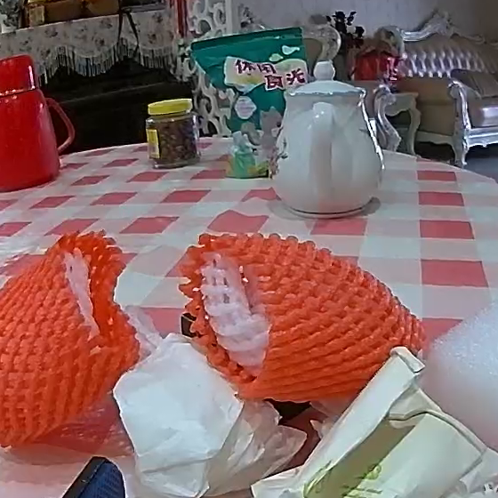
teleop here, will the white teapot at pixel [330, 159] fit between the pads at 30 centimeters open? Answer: yes
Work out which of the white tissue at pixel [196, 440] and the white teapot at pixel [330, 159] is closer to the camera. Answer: The white tissue is in front.
